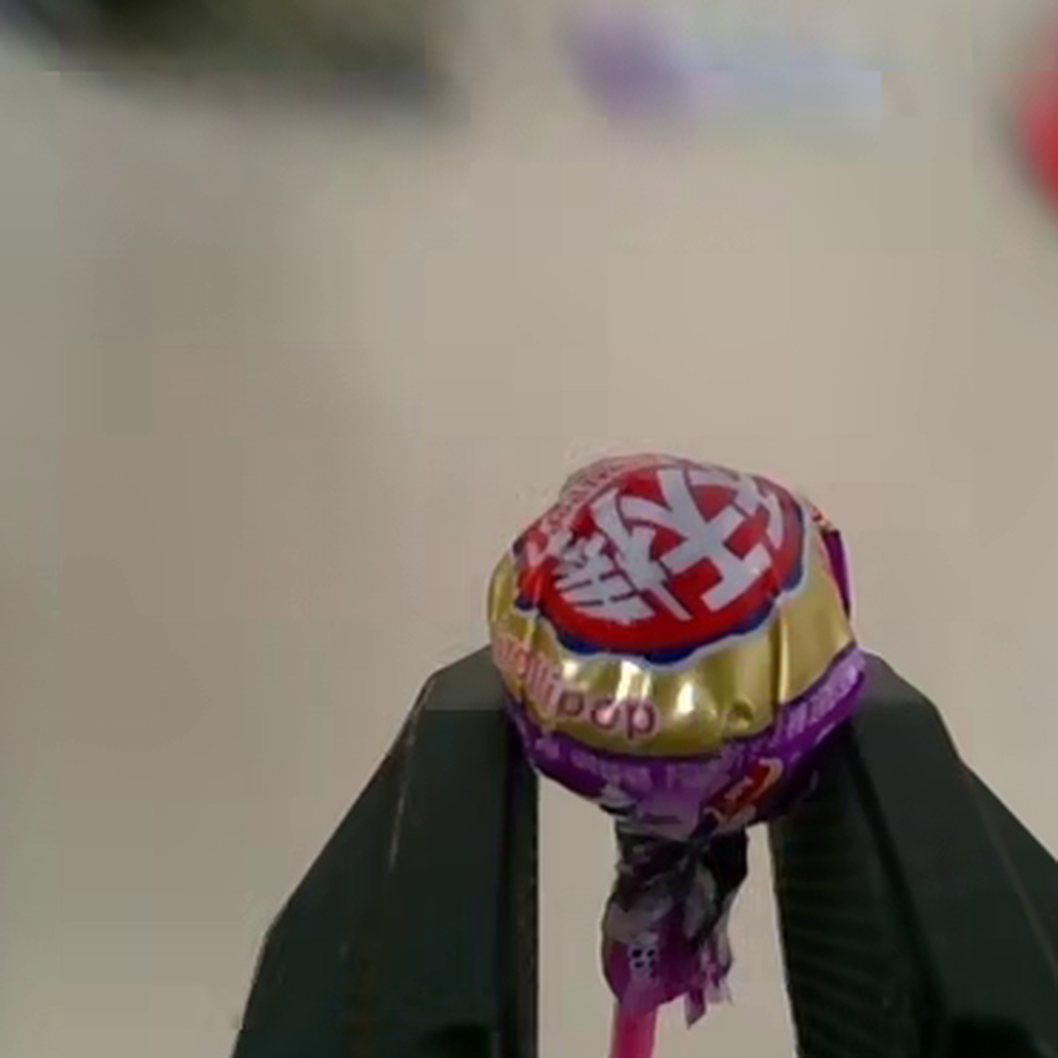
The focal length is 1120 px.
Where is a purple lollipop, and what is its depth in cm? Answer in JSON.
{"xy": [674, 640], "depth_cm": 7.1}
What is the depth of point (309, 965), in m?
0.063
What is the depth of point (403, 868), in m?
0.065
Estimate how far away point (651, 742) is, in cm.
7.1
